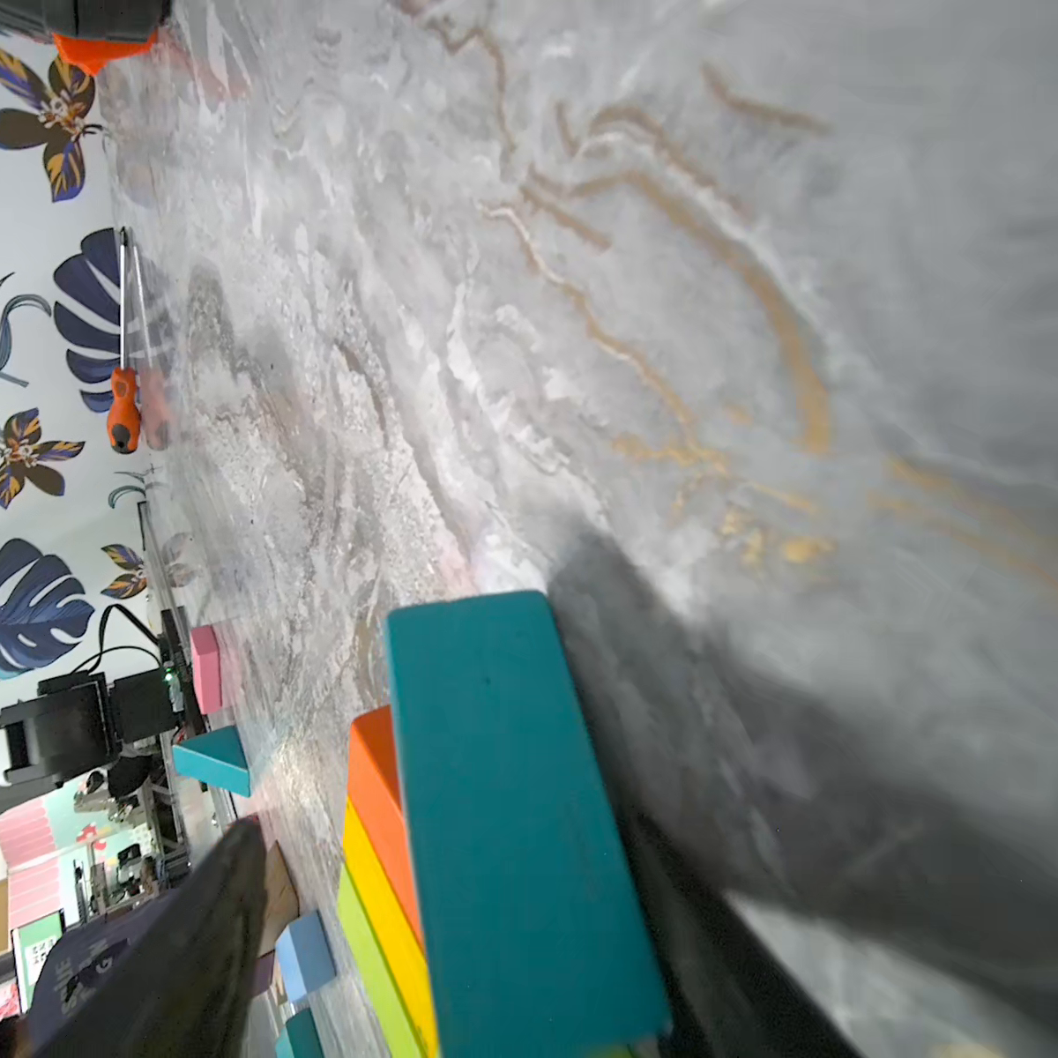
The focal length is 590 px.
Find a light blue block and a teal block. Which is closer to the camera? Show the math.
Light blue block: at (304, 949), depth ≈ 27.5 cm
Teal block: at (539, 953), depth ≈ 7.2 cm
Comparison: 7.2 < 27.5
Answer: teal block
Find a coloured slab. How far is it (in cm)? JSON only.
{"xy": [404, 957], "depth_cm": 14.5}
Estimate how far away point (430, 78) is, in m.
0.107
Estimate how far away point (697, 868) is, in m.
0.082
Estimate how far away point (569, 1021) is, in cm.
6.9
